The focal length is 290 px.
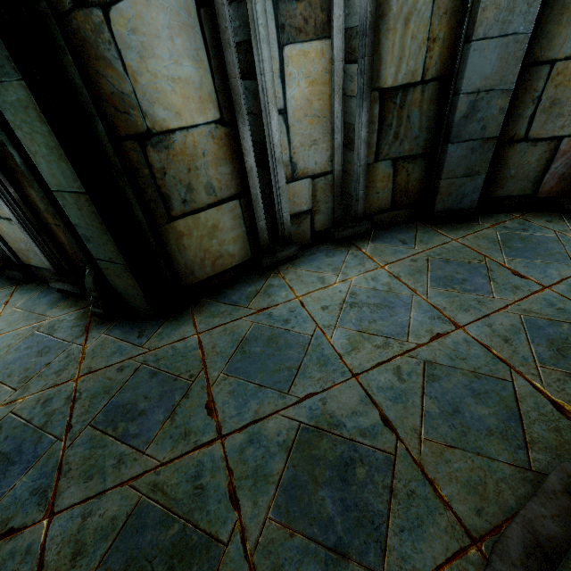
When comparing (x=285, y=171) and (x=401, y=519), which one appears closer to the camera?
(x=401, y=519)

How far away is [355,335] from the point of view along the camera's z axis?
7.34 ft

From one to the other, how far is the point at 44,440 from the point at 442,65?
4.24 metres

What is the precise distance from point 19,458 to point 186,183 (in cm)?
212

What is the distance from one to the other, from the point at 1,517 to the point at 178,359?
3.93 ft

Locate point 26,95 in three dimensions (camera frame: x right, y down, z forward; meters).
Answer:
(-1.42, -1.04, 1.57)

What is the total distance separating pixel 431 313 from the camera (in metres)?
2.32

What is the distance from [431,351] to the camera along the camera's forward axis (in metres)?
2.04

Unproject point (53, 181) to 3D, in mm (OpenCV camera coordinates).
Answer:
(-1582, -708, 1943)

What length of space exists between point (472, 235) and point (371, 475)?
2.77 m

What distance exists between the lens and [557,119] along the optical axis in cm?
280

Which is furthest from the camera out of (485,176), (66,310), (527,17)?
(485,176)

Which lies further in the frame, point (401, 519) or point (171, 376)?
point (171, 376)

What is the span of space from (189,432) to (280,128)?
2420mm

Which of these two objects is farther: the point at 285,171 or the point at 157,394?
the point at 285,171

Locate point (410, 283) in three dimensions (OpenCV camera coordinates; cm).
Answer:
(116, -2, 263)

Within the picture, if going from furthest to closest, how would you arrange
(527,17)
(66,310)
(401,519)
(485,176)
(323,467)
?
(485,176)
(66,310)
(527,17)
(323,467)
(401,519)

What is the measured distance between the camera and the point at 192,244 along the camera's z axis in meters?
2.50

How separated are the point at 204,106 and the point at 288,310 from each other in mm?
1707

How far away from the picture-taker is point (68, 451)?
1.78m

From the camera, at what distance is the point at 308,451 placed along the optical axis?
162 cm

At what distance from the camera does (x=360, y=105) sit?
8.50 feet

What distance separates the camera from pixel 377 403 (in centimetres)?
179
